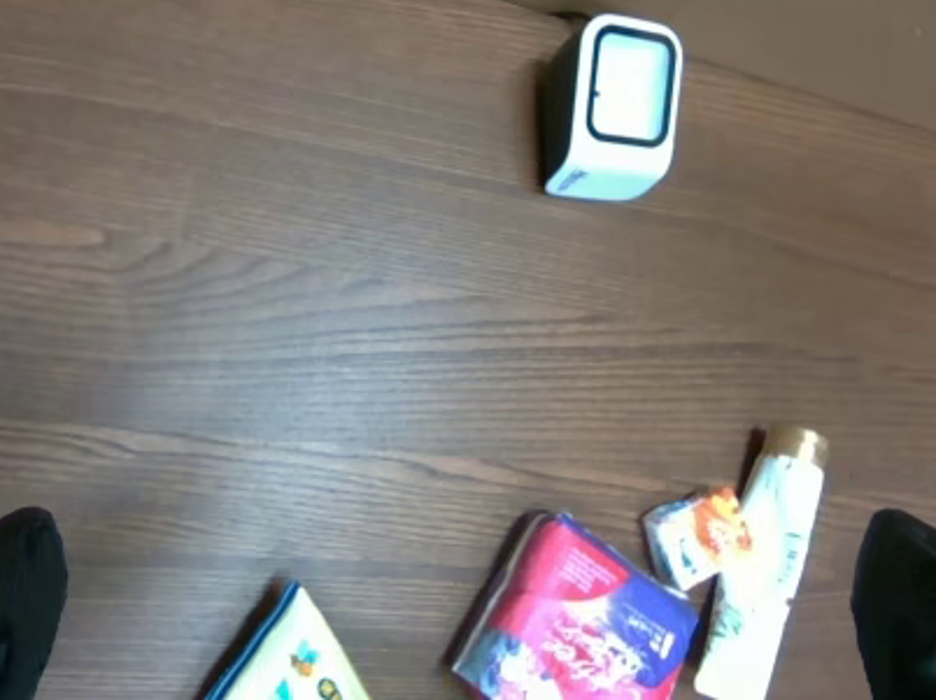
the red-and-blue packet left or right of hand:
Right.
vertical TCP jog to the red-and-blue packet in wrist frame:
Down: 33.7 cm.
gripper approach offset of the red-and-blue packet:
26.0 cm.
